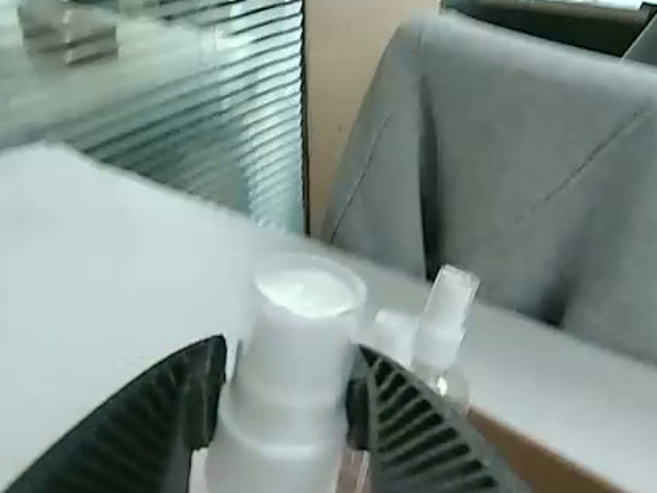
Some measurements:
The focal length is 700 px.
### Report the depth value at the spot at [143, 131].
About 96.2 cm

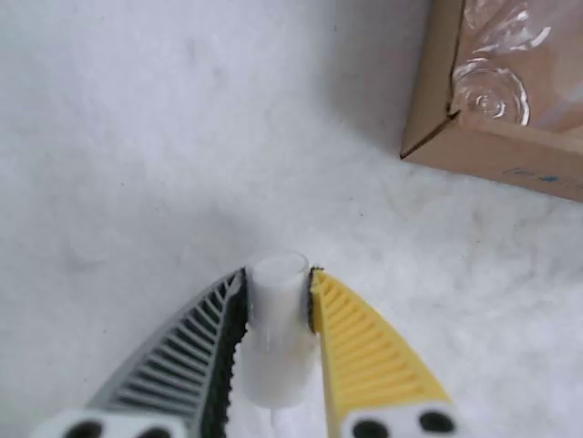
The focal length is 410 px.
### Report the depth value at the spot at [393, 245].
About 16.2 cm

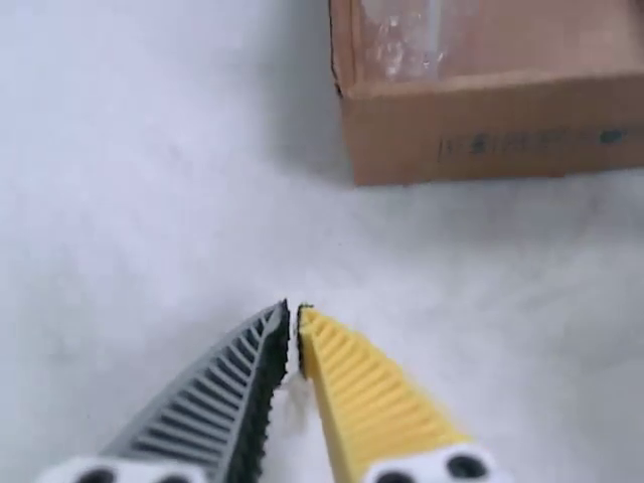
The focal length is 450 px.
### Report the depth value at the spot at [596, 246].
About 16.2 cm

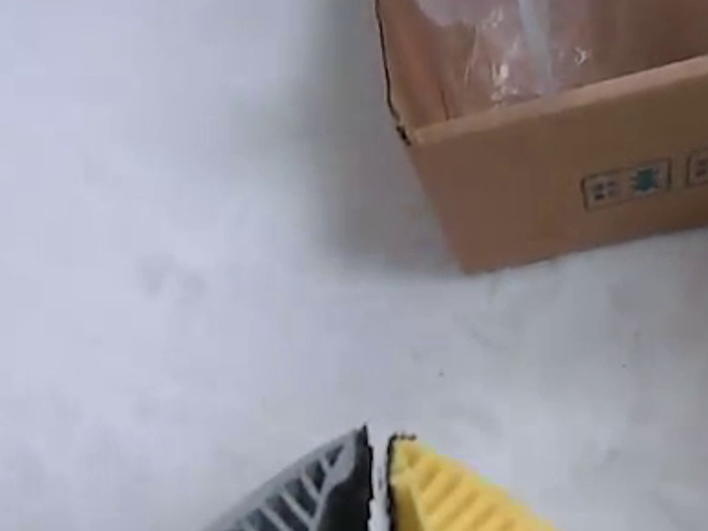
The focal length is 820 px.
### Report the depth value at the spot at [652, 479].
About 16.5 cm

